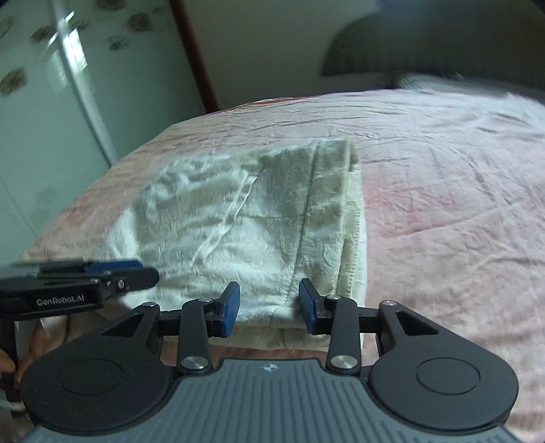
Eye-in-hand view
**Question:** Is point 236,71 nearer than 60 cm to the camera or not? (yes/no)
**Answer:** No

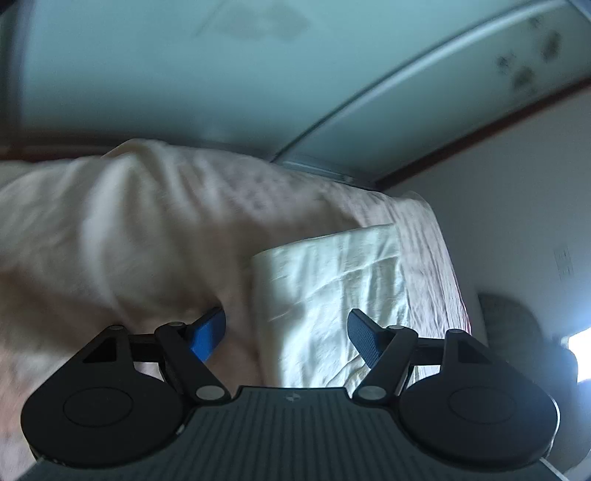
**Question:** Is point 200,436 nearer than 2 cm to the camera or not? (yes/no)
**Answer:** No

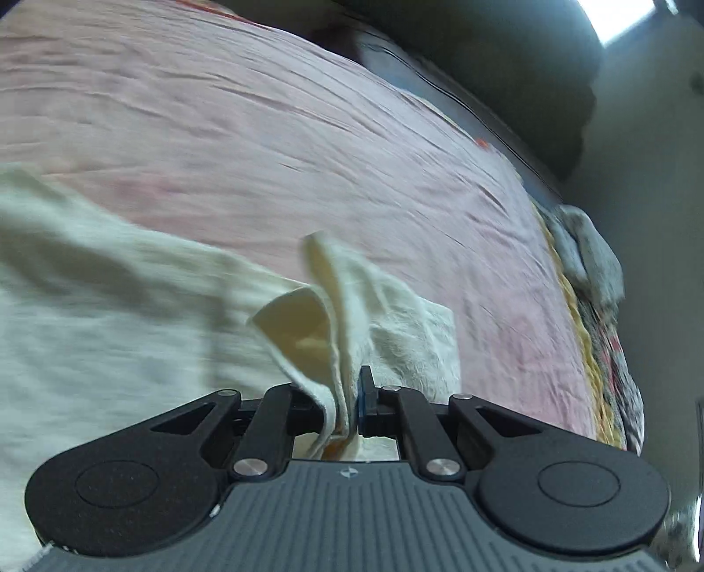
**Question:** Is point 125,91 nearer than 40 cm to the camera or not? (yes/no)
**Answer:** Yes

